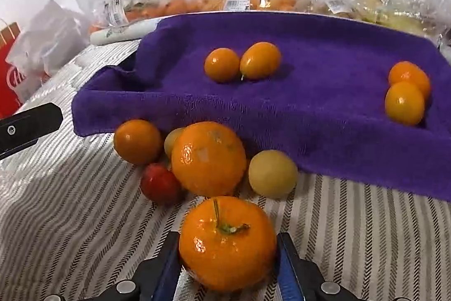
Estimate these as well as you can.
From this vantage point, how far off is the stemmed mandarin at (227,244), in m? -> 0.092 m
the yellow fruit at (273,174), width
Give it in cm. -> 2.8 cm
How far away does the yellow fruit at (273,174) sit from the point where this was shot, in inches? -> 5.2 in
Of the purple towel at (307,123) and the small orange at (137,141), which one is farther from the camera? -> the small orange
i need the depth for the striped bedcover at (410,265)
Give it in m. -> 0.105 m
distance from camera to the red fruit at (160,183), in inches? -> 5.4 in
